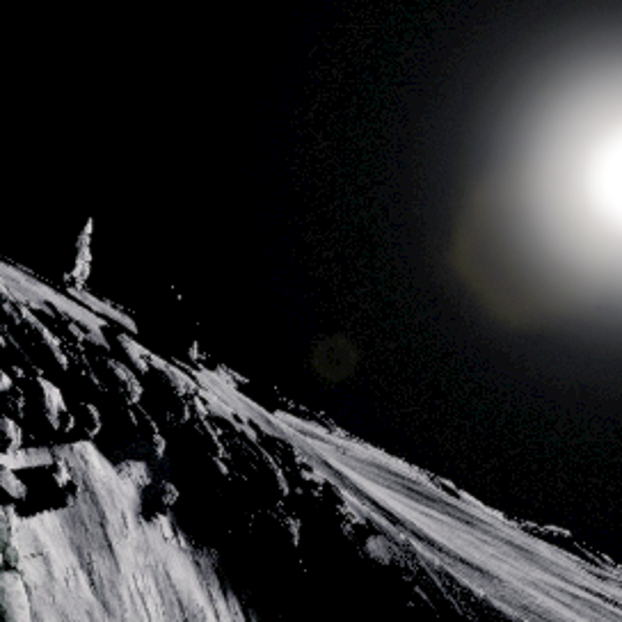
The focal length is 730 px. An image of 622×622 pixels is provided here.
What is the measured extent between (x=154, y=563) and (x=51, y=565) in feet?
14.3

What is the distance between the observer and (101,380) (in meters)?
20.0

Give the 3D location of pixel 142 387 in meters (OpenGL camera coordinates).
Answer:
(-5.64, -2.66, -23.59)

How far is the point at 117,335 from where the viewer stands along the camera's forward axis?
24077 millimetres

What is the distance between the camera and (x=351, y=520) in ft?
112

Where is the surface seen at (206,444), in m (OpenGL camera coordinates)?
(-3.63, -4.66, -24.16)

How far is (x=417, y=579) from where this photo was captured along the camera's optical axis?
3533 cm

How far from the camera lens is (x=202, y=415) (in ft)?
83.4

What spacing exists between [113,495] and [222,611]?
520 centimetres

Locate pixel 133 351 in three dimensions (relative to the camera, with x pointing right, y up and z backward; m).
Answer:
(-5.94, -1.46, -23.70)

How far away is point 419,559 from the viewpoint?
1505 inches

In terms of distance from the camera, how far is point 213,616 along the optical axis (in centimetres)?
1882

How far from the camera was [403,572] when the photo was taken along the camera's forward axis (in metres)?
34.3

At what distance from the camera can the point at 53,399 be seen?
16135mm
